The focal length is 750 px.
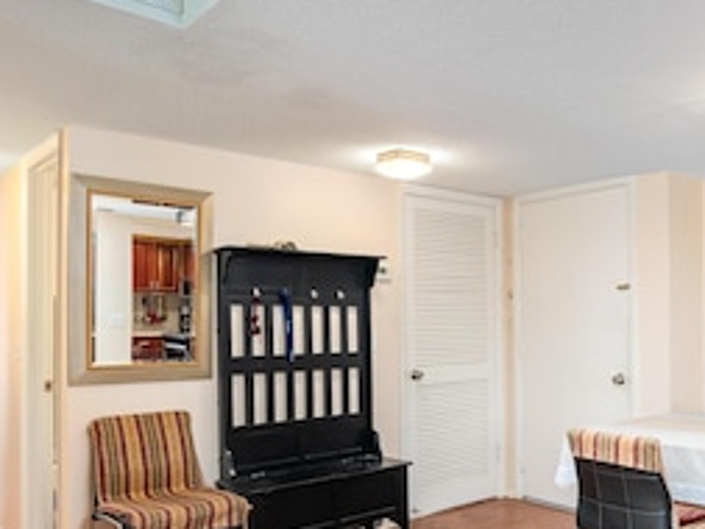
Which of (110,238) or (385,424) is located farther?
(385,424)

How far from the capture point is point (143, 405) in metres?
4.12

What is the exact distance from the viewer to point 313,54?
9.30ft

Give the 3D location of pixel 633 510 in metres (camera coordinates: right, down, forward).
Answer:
(1.10, 0.97, 2.72)

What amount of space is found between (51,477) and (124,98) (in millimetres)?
2244

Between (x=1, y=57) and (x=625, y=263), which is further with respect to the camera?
(x=625, y=263)

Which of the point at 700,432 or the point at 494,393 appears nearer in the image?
the point at 700,432

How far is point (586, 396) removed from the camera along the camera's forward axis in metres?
4.85

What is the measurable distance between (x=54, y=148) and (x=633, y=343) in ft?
11.0

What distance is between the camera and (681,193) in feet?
14.6

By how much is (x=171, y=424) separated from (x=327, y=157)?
5.41ft

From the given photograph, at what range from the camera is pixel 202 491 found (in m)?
3.90

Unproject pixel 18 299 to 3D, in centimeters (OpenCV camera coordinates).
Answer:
(-183, 24, 503)

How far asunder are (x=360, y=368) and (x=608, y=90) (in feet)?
7.82

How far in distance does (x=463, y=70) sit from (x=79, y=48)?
1.30 meters

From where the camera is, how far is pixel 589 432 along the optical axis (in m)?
2.96

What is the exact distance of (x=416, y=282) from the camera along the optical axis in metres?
5.10

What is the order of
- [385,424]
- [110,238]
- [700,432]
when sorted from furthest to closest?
[385,424] → [110,238] → [700,432]

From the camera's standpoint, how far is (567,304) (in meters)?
5.04

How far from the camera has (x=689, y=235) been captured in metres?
4.49

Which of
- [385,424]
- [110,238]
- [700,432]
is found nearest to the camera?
[700,432]

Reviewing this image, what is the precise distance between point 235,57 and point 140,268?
5.31 feet

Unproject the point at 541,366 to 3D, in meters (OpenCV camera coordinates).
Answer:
(1.37, 0.73, 5.21)
